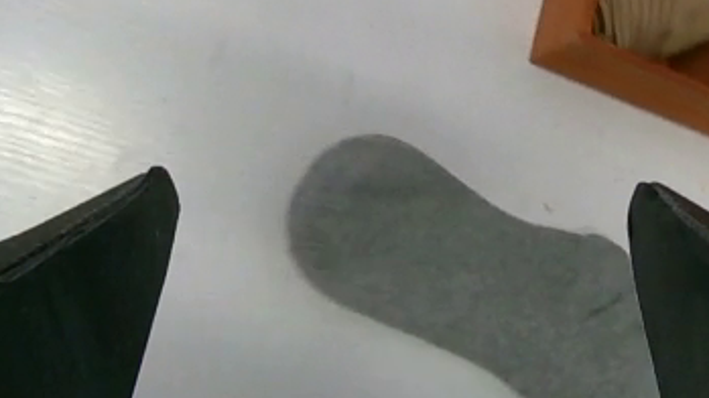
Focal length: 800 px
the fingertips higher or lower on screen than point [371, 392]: Higher.
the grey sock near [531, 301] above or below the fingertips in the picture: Below.
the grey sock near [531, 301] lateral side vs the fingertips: Right.
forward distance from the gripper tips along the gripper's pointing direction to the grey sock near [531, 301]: 10.3 cm.
